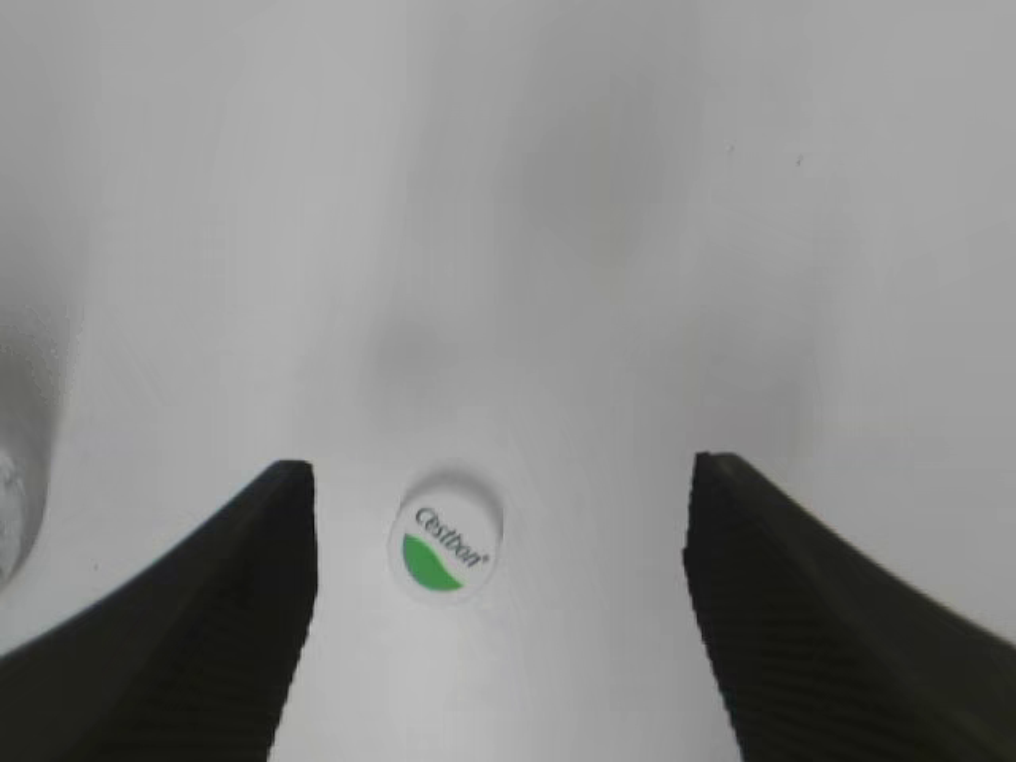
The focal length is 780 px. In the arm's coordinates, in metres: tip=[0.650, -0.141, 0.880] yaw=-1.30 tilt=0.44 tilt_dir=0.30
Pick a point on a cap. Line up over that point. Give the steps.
Cap: at (496, 548)
Spot straight below the gripper: (502, 446)
Error right in the image ~ -0.002 m
Error up in the image ~ -0.029 m
Image right, in the arm's axes = (cos(yaw), sin(yaw)) = (cos(-1.30), sin(-1.30)) = (0.267, -0.964)
Image up, in the arm's axes = (-sin(yaw), cos(yaw)) = (0.964, 0.267)
Move = error right * image right + error up * image up = -0.002 * (0.267, -0.964) + (-0.029) * (0.964, 0.267) = (-0.028, -0.006) m
Goal = tip + move = (0.650, -0.141) + (-0.028, -0.006) = (0.622, -0.147) m
Length of the move = sqrt((-0.028)**2 + (-0.006)**2) = 0.029 m
Already lined up (within 0.02 m)? 0.029 >= 0.02, so no
